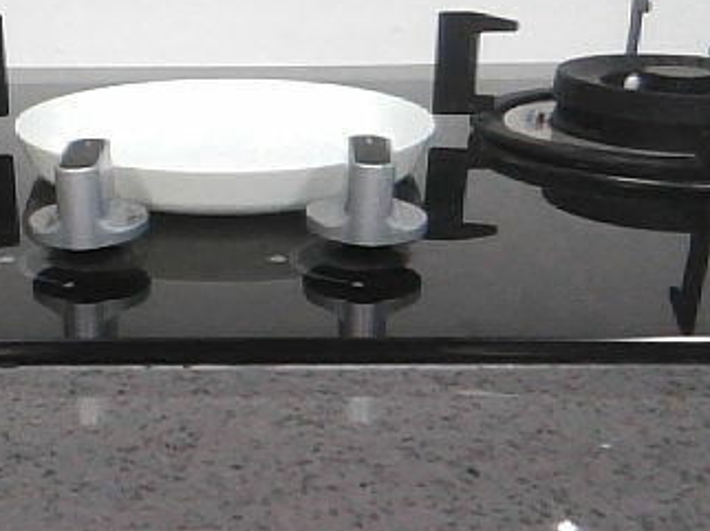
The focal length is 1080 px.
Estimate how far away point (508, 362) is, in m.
0.31
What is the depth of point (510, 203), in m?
0.82
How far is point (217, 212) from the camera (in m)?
0.41
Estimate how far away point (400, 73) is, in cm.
78.1
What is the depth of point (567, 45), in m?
0.78
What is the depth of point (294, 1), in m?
0.77
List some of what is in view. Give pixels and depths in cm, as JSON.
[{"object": "white round plate", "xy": [221, 146], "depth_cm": 27.1}, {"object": "black glass gas cooktop", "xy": [356, 274], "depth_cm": 35.6}]
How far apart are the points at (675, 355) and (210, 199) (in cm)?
17.3
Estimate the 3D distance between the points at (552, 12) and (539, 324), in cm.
23.5
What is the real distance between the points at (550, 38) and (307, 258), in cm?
45.9
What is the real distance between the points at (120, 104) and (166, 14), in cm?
25.3
